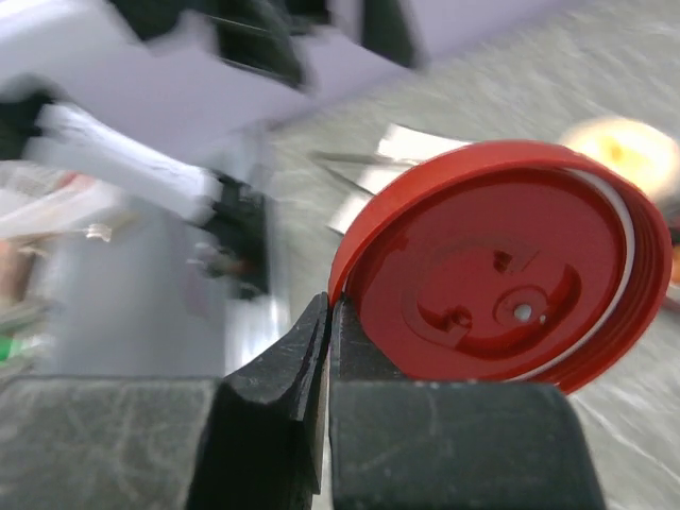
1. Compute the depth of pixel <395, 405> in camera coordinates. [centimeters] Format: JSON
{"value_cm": 3.3}
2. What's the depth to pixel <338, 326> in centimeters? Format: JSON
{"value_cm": 11.0}
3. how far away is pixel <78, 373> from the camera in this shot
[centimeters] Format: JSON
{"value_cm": 72.5}
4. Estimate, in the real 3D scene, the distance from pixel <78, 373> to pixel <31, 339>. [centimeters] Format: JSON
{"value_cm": 18.3}
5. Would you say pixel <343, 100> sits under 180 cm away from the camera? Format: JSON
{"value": true}
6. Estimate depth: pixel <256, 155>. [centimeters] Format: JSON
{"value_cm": 81.0}
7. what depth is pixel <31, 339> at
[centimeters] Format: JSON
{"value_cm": 81.7}
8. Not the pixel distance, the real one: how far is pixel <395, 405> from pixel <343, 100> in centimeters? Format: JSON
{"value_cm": 82.2}
